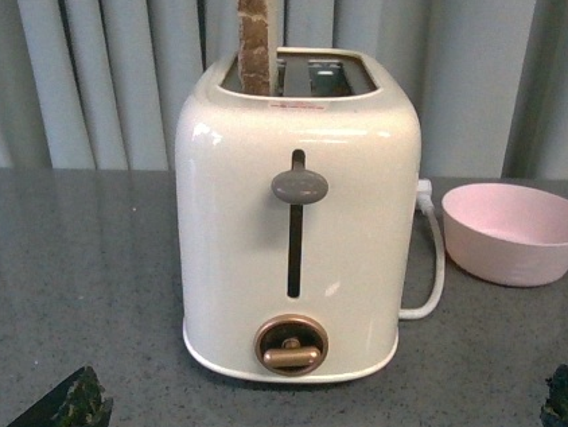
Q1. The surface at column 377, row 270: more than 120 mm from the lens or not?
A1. Yes.

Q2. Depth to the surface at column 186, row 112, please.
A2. About 26.3 cm.

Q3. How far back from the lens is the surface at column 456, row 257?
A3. About 42.8 cm.

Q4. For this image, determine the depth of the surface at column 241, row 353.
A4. About 28.3 cm.

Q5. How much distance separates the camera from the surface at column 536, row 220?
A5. About 47.3 cm.

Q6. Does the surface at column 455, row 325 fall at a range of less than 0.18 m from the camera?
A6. No.

